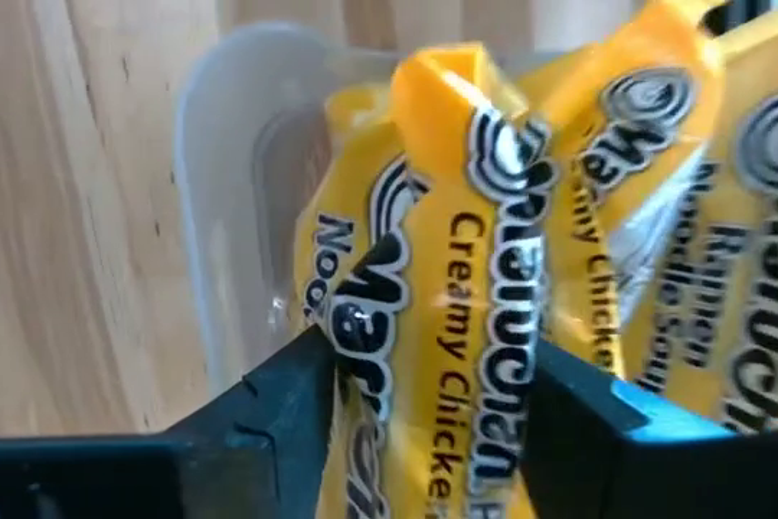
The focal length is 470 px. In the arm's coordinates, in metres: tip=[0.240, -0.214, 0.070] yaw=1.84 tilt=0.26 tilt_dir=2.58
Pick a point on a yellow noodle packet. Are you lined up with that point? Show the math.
Yellow noodle packet: at (723, 339)
Spot straight below the gripper: (420, 339)
Error right in the picture ≈ 0.077 m
Error up in the picture ≈ -0.003 m
Picture right, in the arm's axes = (cos(yaw), sin(yaw)) = (cos(1.84), sin(1.84)) = (-0.266, 0.964)
Picture up, in the arm's axes = (-sin(yaw), cos(yaw)) = (-0.964, -0.266)
Move = error right · picture right + error up · picture up = 0.077 · (-0.266, 0.964) + (-0.003) · (-0.964, -0.266) = (-0.018, 0.075) m
Goal = tip + move = (0.240, -0.214) + (-0.018, 0.075) = (0.222, -0.139) m
Length of the move = √((-0.018)² + 0.075²) = 0.077 m
Lined up (within 0.02 m)? 0.077 ≥ 0.02, so no
